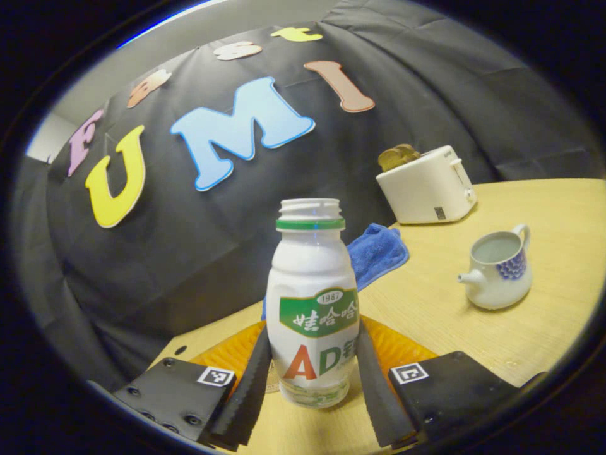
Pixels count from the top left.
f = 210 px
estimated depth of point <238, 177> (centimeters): 51.8
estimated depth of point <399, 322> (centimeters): 19.9
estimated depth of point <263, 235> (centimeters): 54.8
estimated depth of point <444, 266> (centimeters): 25.4
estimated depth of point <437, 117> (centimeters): 54.0
